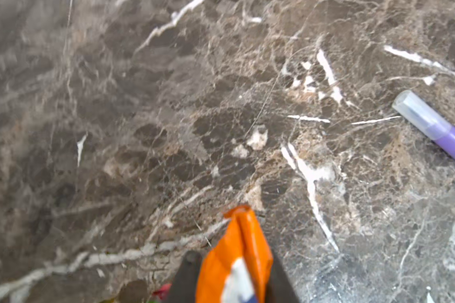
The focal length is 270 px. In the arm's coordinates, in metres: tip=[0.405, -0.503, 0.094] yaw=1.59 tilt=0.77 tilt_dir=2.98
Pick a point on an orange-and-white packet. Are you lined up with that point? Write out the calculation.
Orange-and-white packet: at (243, 240)
Spot straight below the gripper: (229, 265)
Error right in the image: about 0.002 m
Error up in the image: about 0.010 m
Image right, in the arm's axes = (cos(yaw), sin(yaw)) = (cos(1.59), sin(1.59)) = (-0.019, 1.000)
Image up, in the arm's axes = (-sin(yaw), cos(yaw)) = (-1.000, -0.019)
Move = error right * image right + error up * image up = 0.002 * (-0.019, 1.000) + 0.010 * (-1.000, -0.019) = (-0.010, 0.002) m
New position = tip + move = (0.405, -0.503) + (-0.010, 0.002) = (0.395, -0.501) m
Length of the move = sqrt((-0.010)^2 + 0.002^2) = 0.010 m
Lined up (within 0.02 m)? 0.010 < 0.02, so yes
